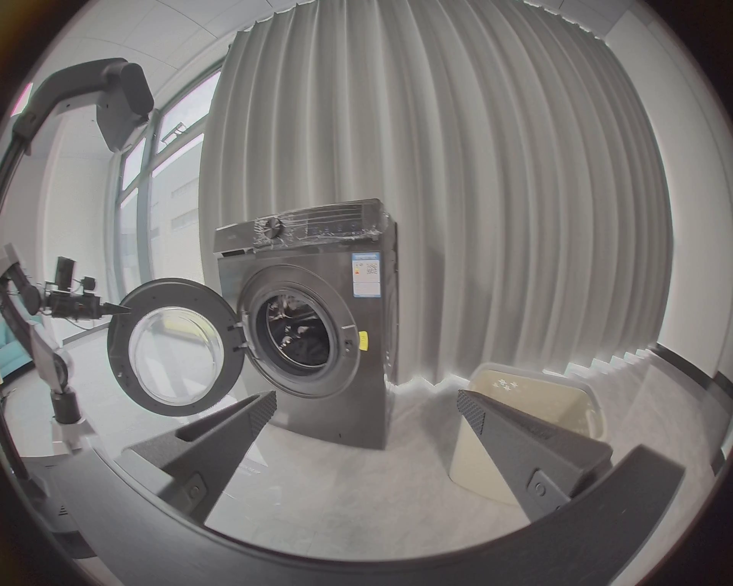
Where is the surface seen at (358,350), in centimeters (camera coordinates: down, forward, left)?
(15.8, 53.4, 2.3)

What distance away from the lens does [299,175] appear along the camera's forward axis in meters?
0.902

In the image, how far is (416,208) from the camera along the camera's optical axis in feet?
2.765

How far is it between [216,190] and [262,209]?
403 mm

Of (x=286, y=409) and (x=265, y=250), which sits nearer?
(x=265, y=250)

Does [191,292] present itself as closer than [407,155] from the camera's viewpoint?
Yes

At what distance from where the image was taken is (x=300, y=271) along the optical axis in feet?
1.721

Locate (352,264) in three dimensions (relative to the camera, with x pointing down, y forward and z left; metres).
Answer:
(-0.069, 0.483, 0.036)

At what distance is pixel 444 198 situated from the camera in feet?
2.509

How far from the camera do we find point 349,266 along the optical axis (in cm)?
48.5

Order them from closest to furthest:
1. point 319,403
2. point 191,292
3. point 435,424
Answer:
point 191,292 → point 319,403 → point 435,424

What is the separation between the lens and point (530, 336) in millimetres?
828

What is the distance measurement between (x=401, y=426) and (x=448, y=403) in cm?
26.5

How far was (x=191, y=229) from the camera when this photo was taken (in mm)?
1332

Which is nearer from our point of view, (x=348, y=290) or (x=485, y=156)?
(x=348, y=290)

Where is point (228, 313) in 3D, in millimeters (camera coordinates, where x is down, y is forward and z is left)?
(65, 562, 448)

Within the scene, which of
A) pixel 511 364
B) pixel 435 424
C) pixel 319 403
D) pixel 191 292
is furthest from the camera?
pixel 511 364

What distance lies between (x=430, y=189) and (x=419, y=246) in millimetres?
263

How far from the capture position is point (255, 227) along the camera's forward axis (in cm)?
52.8

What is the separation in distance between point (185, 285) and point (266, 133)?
3.119 feet

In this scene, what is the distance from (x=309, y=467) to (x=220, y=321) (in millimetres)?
593

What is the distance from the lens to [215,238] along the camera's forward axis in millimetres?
576

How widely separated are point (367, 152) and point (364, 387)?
0.979 meters
